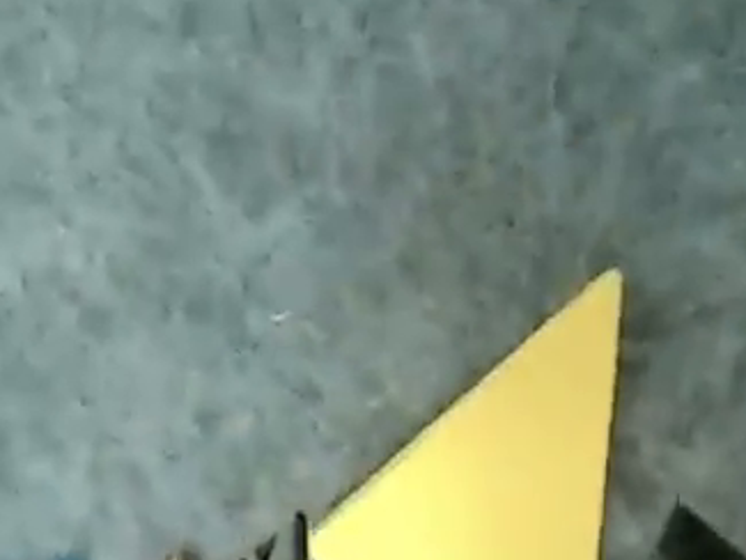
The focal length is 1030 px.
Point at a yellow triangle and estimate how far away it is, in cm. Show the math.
Position in the image: (464, 547)
Edges: (331, 518), (598, 543)
Apparent size = √((598 − 331)² + (543 − 518)²) = 268 px
True size ≈ 4.7 cm
Depth = focal length × true size ÷ apparent size = 1030 × 4.7 ÷ 268 = 18.1 cm
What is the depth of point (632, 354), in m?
0.180
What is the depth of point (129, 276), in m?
0.177
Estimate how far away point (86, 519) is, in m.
0.182
